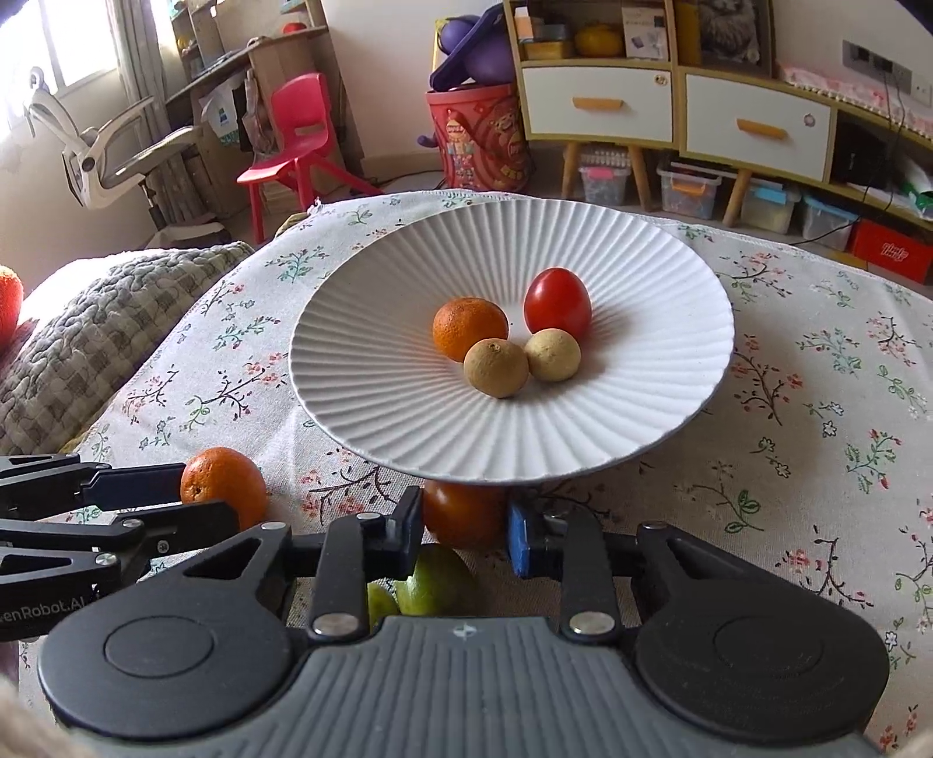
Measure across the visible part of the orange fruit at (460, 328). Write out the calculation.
Actual span ≈ 3.5 cm
Opposite edges: (434, 343), (499, 308)
Apparent span = √((499 - 434)² + (343 - 308)²) = 74 px
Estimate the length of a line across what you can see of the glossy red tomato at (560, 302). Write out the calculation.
Actual span ≈ 3.2 cm
Opposite edges: (525, 297), (591, 308)
Apparent span = √((591 - 525)² + (308 - 297)²) = 67 px
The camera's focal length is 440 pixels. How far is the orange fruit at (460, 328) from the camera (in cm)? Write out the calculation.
Depth = focal length · actual span / apparent span = 440 · 3.5 / 74 = 20.8 cm
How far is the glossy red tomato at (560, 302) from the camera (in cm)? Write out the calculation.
Depth = focal length · actual span / apparent span = 440 · 3.2 / 67 = 21.0 cm
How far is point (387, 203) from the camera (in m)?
0.355
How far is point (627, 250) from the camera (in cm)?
22.3
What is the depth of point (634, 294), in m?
0.209
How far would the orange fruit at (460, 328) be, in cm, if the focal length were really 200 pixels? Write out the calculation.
Depth = focal length · actual span / apparent span = 200 · 3.5 / 74 = 9.5 cm
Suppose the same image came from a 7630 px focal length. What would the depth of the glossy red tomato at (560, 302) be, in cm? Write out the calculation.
Depth = focal length · actual span / apparent span = 7630 · 3.2 / 67 = 364.4 cm
